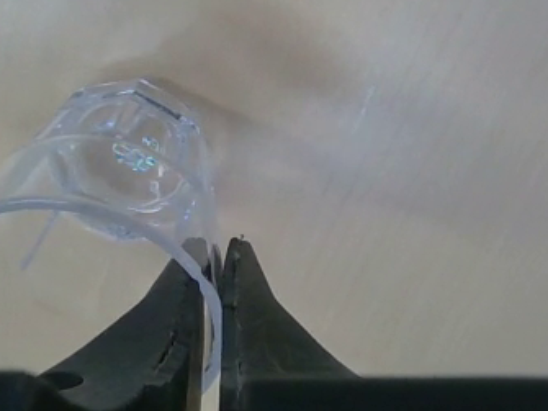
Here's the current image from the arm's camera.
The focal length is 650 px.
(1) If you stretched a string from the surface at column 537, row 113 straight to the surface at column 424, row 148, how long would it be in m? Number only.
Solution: 0.034
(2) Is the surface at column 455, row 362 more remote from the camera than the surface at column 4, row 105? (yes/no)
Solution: Yes
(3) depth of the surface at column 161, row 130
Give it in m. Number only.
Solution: 0.186
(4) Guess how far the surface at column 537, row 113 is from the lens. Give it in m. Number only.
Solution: 0.192
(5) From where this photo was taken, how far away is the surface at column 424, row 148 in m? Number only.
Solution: 0.197
